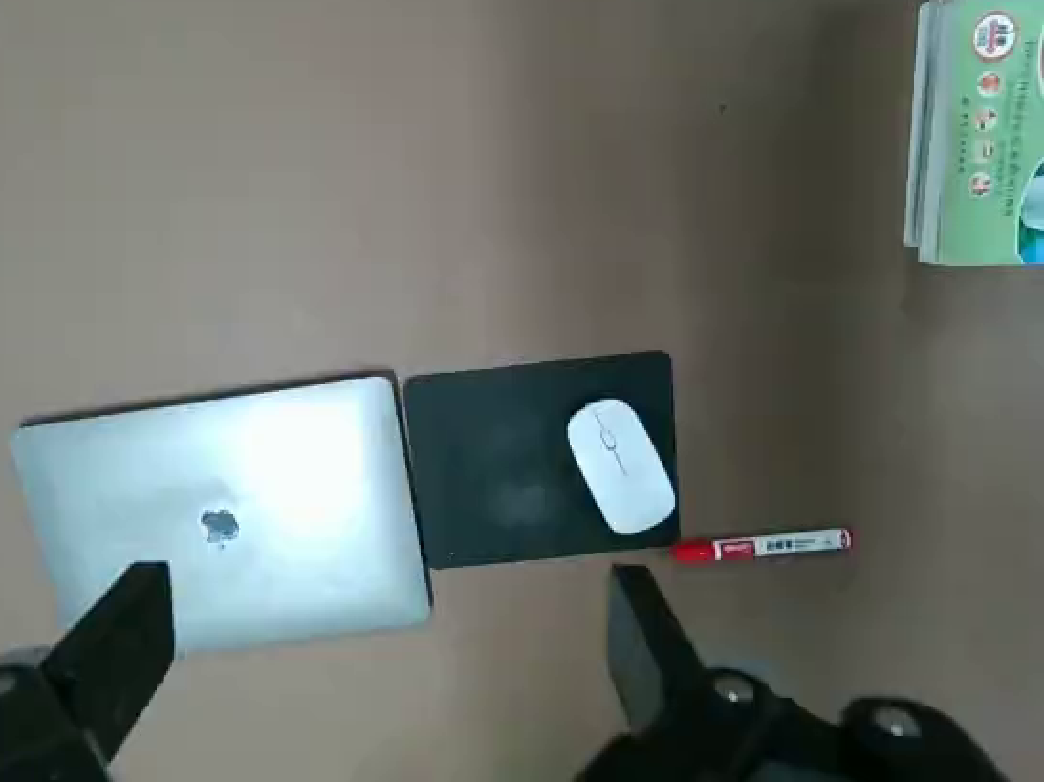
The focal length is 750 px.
Suppose the silver-grey laptop at (268,496) stays put and the white rounded mouse at (626,475) gets nudged toward it. Seen from the camera, does the white rounded mouse at (626,475) slide left or right?
left
Someone behind the camera has a finger on the white rounded mouse at (626,475). Should I tell them to slide it left or right to reach the silver-grey laptop at (268,496)?
left
Assuming grippers parked at each side edge of the image and the closer one picks things up, will the left gripper pick up the book at (974,207)?
no
Starting from the centre of the picture, which direction leads away from the book at (974,207), right or left?
left
If I add a logo on one half, which half keeps it off the marker at (838,538), right or left?
left
